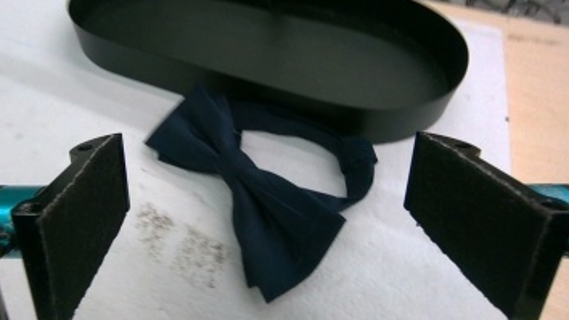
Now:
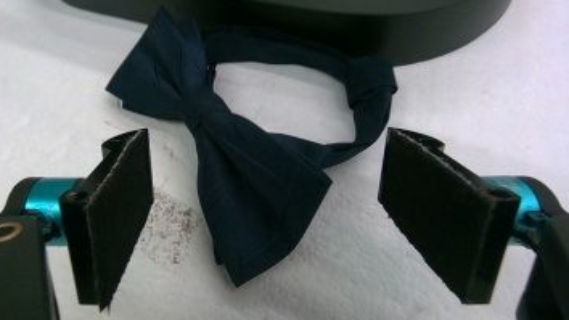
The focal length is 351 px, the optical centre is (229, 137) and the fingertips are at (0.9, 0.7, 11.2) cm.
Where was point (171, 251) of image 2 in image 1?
[207, 277]
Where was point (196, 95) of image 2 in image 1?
[232, 154]
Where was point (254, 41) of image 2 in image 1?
[270, 116]
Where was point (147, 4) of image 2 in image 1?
[174, 76]
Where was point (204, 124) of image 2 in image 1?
[241, 177]
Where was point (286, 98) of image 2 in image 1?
[292, 162]
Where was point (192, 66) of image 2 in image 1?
[227, 131]
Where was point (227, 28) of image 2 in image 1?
[248, 104]
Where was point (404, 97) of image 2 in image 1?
[379, 168]
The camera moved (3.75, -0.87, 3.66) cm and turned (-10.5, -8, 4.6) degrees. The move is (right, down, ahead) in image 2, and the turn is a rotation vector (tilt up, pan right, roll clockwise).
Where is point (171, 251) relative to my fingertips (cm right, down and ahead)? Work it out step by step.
Same point in image 1: (207, 277)
Lens distortion: small
With the camera's turn undone = (207, 277) rotated by (10.5, 8, -4.6) degrees = (264, 206)
Disparity in x = 264 - 171 = 93 px
Pixels from centre = 264 - 229 = 35 px
Depth = (focal length * move right - pixels from centre * move ahead) / disparity = (351 * 3.75 - 35 * 3.66) / 93 = (1316.25 - 128.1) / 93 = 1188.15 / 93 = 12.8 cm
Right of the camera = (x - centre x) * depth / focal length = (171 - 229) * 12.8 / 351 = -2.1 cm
Down from the camera = (y - centre y) * depth / focal length = (251 - 137) * 12.8 / 351 = 4.2 cm
From the fingertips = (right, down, depth) - fingertips = (-2.1, 4.2, 12.8) - (0.9, 0.7, 11.2) = (-3.0, 3.5, 1.6) cm
Between the fingers? no
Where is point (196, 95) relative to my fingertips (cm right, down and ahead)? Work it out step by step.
Same point in image 1: (232, 154)
Lens distortion: small
With the camera's turn undone = (232, 154) rotated by (10.5, 8, -4.6) degrees = (280, 87)
Disparity in x = 280 - 196 = 84 px
Pixels from centre = 280 - 229 = 51 px
Depth = (focal length * move right - pixels from centre * move ahead) / disparity = (351 * 3.75 - 51 * 3.66) / 84 = (1316.25 - 186.66) / 84 = 1129.59 / 84 = 13.4 cm
Right of the camera = (x - centre x) * depth / focal length = (196 - 229) * 13.4 / 351 = -1.3 cm
Down from the camera = (y - centre y) * depth / focal length = (95 - 137) * 13.4 / 351 = -1.6 cm
From the fingertips = (right, down, depth) - fingertips = (-1.3, -1.6, 13.4) - (0.9, 0.7, 11.2) = (-2.2, -2.3, 2.2) cm
Between the fingers? no
